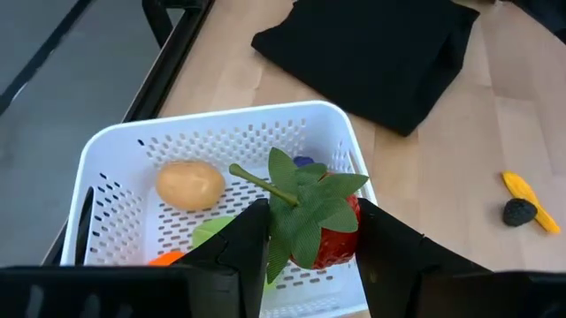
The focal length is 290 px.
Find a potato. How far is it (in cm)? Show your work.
Position in the image: (189, 184)
Edge pixels: (155, 186), (225, 186)
Size in pixels = 225 − 155 = 70 px
True size ≈ 5.8 cm
Depth = focal length × true size / size in pixels = 290 × 5.8 / 70 = 24.0 cm
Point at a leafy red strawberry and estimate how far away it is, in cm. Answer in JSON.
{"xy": [332, 231], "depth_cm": 8.6}
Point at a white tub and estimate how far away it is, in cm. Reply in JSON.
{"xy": [133, 145], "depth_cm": 22.5}
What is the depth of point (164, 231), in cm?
25.4
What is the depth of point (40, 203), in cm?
109.3
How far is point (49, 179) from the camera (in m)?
1.130
